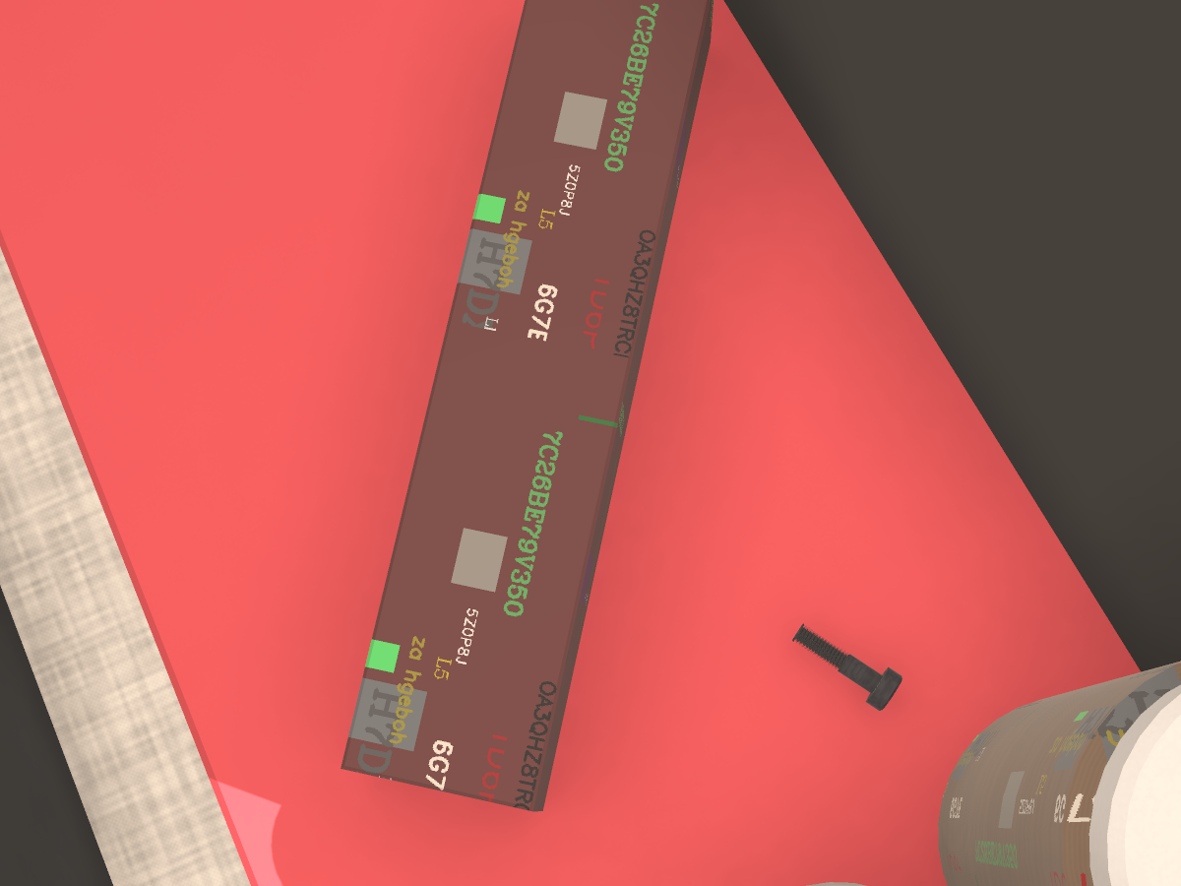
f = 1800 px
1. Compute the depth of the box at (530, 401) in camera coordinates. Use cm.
39.1
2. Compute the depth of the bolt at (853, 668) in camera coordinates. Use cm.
40.6
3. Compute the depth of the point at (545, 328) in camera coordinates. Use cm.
39.4
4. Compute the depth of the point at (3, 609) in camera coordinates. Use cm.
102.0
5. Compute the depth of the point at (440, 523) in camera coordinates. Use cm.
38.7
